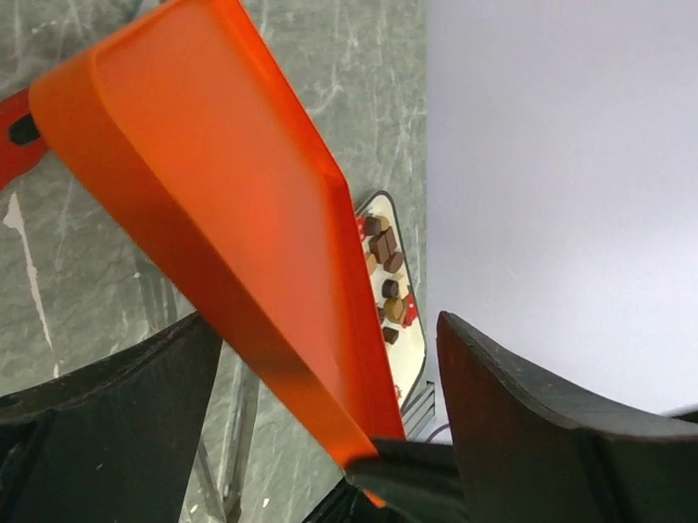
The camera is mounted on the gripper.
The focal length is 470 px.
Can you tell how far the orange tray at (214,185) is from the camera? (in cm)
18.0
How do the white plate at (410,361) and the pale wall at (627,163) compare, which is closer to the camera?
pale wall
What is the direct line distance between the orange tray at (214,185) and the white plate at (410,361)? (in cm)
64.1
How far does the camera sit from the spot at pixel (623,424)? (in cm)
6.3
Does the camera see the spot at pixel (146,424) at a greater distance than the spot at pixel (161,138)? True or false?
false
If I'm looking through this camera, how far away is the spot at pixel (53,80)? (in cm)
9.6
